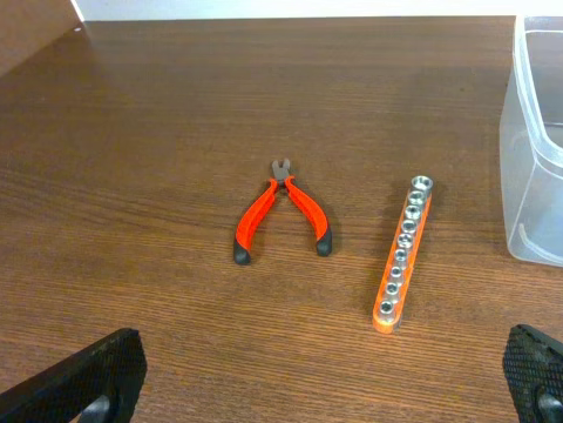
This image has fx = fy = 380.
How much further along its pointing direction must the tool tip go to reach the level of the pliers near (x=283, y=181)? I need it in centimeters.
~23 centimeters.
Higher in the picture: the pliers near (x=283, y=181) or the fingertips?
The pliers near (x=283, y=181).
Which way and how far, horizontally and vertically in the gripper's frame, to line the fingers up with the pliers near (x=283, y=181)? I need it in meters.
0.04 meters left; 0.05 meters down.
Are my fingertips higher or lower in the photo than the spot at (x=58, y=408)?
Higher.
